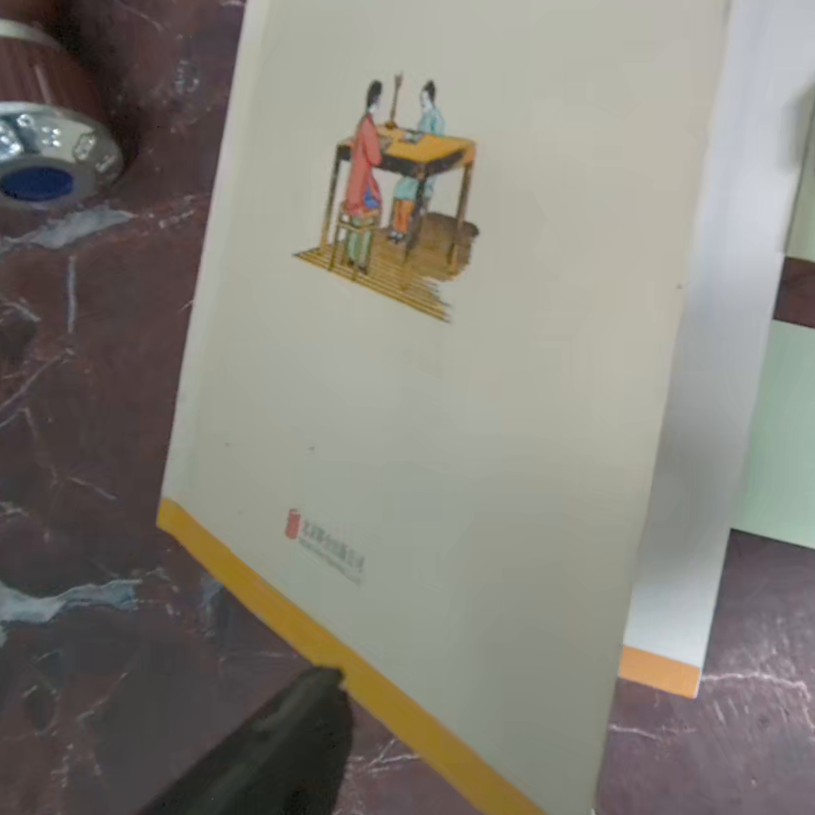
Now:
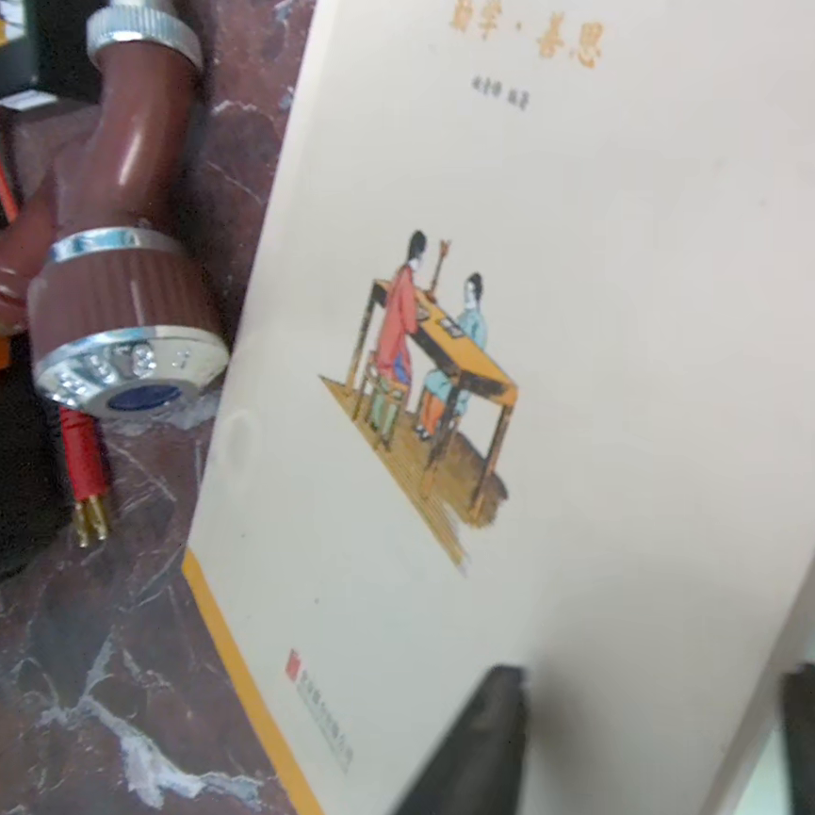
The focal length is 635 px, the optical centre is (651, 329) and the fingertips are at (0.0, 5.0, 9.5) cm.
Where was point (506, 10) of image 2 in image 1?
out of view
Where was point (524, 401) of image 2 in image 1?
[481, 150]
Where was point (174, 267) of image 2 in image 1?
[73, 70]
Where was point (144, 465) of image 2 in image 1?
out of view
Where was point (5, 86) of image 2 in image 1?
out of view
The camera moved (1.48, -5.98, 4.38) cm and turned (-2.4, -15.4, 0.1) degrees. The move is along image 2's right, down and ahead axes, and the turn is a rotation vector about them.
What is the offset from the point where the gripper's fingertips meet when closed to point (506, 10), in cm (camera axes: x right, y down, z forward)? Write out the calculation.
Same point in image 1: out of view, so can't triangulate
Depth by eye ≈ 12.1 cm
Right of the camera ≈ -2.8 cm
Down from the camera ≈ -5.7 cm
From the fingertips = (right, down, depth) − fingertips = (-2.8, -5.7, 12.1) − (0.0, 5.0, 9.5) = (-2.8, -10.7, 2.6) cm
Between the fingers? no
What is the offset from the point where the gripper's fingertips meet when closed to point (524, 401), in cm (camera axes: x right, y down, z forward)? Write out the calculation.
Same point in image 1: (481, 150)
Lens distortion: small
With the camera's turn undone = (481, 150) rotated by (2.4, 15.4, -0.1) degrees = (654, 128)
Parallax in y = 128 − 401 = -273 px
Pixels from centre = 128 − 329 = -201 px
Depth = (focal length × move down − pixels from centre × move ahead) / parallax = (635 × (-5.98) − (-201) × 4.38) / (-273) = (-3797.3 − (-880.38)) / (-273) = -2916.92 / (-273) = 10.7 cm
Right of the camera = (x − centre x) × depth / focal length = (524 − 651) × 10.7 / 635 = -2.1 cm
Down from the camera = (y − centre y) × depth / focal length = (401 − 329) × 10.7 / 635 = 1.2 cm
From the fingertips = (right, down, depth) − fingertips = (-2.1, 1.2, 10.7) − (0.0, 5.0, 9.5) = (-2.1, -3.8, 1.2) cm
Between the fingers? no
